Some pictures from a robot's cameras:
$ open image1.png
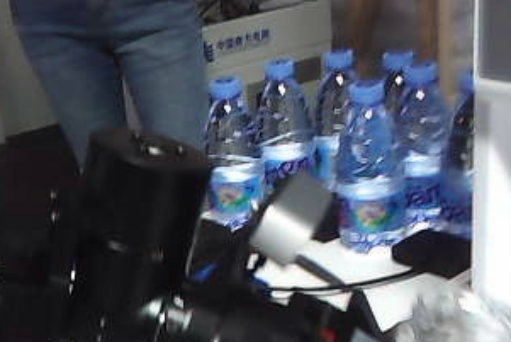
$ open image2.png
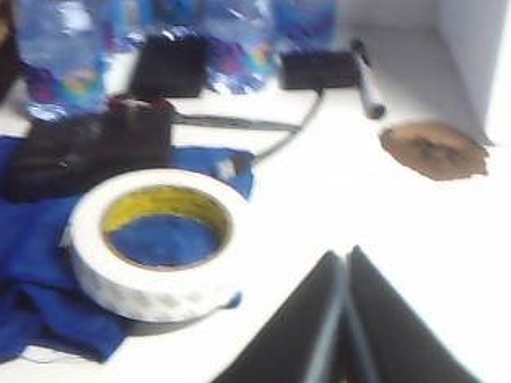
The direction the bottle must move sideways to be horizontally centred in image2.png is right.
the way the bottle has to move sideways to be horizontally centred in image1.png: left.
